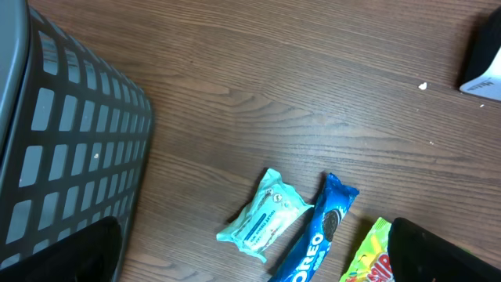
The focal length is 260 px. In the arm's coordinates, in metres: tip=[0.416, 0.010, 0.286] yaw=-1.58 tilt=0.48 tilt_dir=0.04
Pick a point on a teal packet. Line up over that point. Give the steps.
Teal packet: at (277, 206)
Spot straight below the gripper: (255, 168)
Gap right in the image ≈ 0.031 m
Gap up in the image ≈ -0.051 m
Image right, in the arm's axes = (cos(yaw), sin(yaw)) = (cos(-1.58), sin(-1.58)) = (-0.009, -1.000)
Image up, in the arm's axes = (-sin(yaw), cos(yaw)) = (1.000, -0.009)
Move = gap right · image right + gap up · image up = 0.031 · (-0.009, -1.000) + (-0.051) · (1.000, -0.009) = (-0.051, -0.031) m
New position = tip + move = (0.416, 0.010) + (-0.051, -0.031) = (0.365, -0.021) m
Distance to move = √((-0.051)² + (-0.031)²) = 0.060 m
Lined up before moving (within 0.02 m)? 0.060 ≥ 0.02, so no
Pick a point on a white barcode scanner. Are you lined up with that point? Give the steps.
White barcode scanner: at (482, 75)
Spot straight below the gripper: (255, 168)
Gap right in the image ≈ 0.290 m
Gap up in the image ≈ 0.128 m
Image right, in the arm's axes = (cos(yaw), sin(yaw)) = (cos(-1.58), sin(-1.58)) = (-0.009, -1.000)
Image up, in the arm's axes = (-sin(yaw), cos(yaw)) = (1.000, -0.009)
Move = gap right · image right + gap up · image up = 0.290 · (-0.009, -1.000) + 0.128 · (1.000, -0.009) = (0.125, -0.291) m
New position = tip + move = (0.416, 0.010) + (0.125, -0.291) = (0.541, -0.281) m
Distance to move = √(0.125² + (-0.291)²) = 0.317 m
Lined up (within 0.02 m)? 0.317 ≥ 0.02, so no
